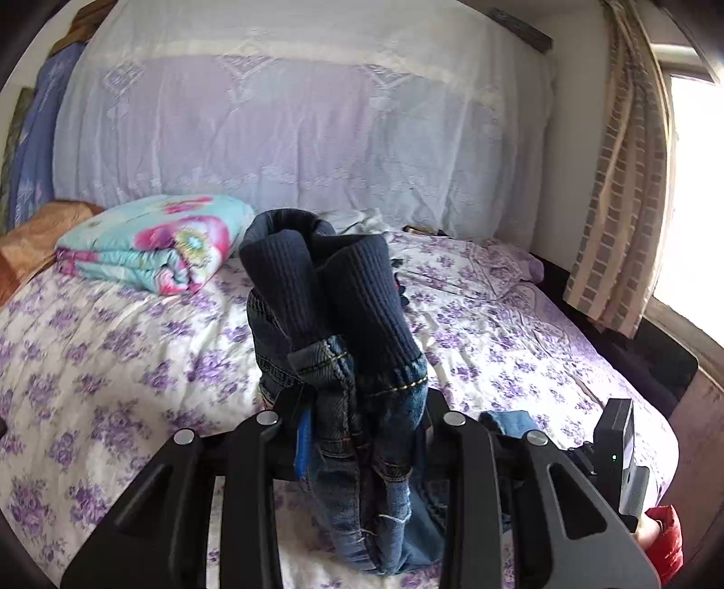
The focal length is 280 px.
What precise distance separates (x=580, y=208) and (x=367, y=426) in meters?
1.114

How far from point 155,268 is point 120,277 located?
0.094m

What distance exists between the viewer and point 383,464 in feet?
0.284

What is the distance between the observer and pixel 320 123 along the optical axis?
71.1 centimetres

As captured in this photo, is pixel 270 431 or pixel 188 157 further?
pixel 188 157

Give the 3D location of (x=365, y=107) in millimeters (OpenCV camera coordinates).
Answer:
(19, -575, 704)

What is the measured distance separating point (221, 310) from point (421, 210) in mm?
645

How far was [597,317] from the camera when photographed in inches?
23.74

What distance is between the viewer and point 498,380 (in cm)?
43.1

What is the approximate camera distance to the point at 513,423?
0.287 meters

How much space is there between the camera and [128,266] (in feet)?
1.306

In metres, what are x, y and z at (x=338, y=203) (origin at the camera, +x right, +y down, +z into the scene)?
(-0.064, -0.284, 0.811)

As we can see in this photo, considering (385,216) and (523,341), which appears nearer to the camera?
(523,341)

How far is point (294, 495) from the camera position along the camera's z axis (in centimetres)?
19.3

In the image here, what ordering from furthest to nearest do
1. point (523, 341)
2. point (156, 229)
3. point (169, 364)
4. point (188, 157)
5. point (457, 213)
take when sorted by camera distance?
point (457, 213) → point (188, 157) → point (523, 341) → point (156, 229) → point (169, 364)

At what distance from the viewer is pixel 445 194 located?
0.813 meters

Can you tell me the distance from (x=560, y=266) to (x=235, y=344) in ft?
3.573
